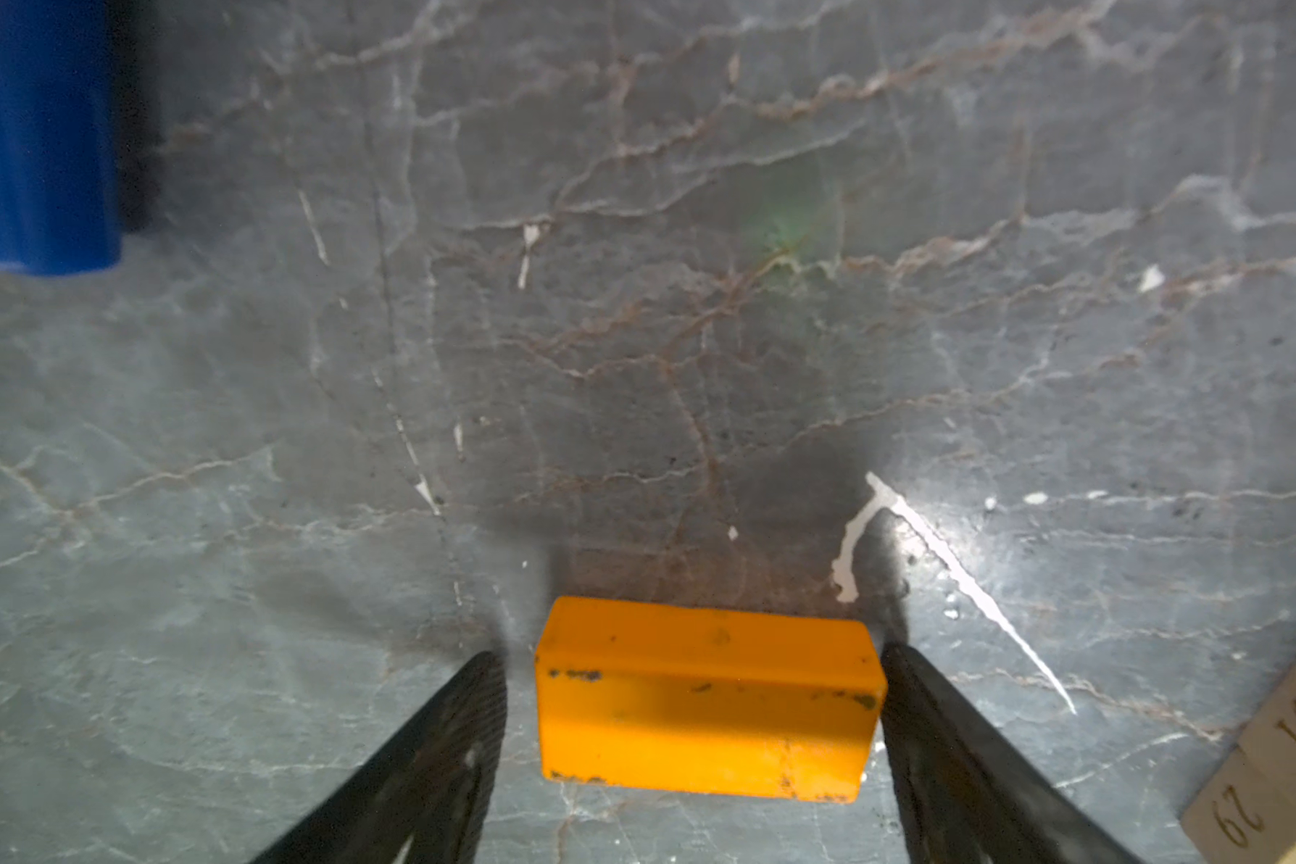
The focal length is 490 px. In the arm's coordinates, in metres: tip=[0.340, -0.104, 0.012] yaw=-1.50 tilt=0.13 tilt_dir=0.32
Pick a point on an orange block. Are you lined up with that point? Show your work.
Orange block: at (705, 699)
Spot straight below the gripper: (689, 687)
Offset right in the picture ~ 0.003 m
Offset up in the picture ~ 0.011 m, ignoring height (the point only appears below the landing spot because of the viewpoint)
Picture right, in the arm's axes = (cos(yaw), sin(yaw)) = (cos(-1.50), sin(-1.50)) = (0.071, -0.997)
Picture up, in the arm's axes = (-sin(yaw), cos(yaw)) = (0.997, 0.071)
Move = offset right * picture right + offset up * picture up = 0.003 * (0.071, -0.997) + 0.011 * (0.997, 0.071) = (0.011, -0.002) m
Goal = tip + move = (0.340, -0.104) + (0.011, -0.002) = (0.351, -0.106) m
Distance to move = sqrt(0.011**2 + (-0.002)**2) = 0.011 m
Lined up (within 0.02 m)? 0.011 < 0.02, so yes
